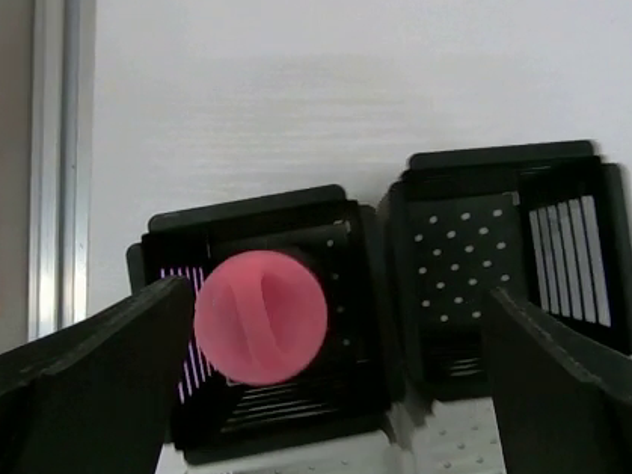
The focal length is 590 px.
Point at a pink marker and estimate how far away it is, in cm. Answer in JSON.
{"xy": [260, 316], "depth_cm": 17.4}
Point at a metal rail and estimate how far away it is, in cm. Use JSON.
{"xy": [53, 89], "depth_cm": 33.0}
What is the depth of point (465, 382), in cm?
20.4
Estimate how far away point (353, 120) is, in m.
0.314
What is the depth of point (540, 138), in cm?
31.8
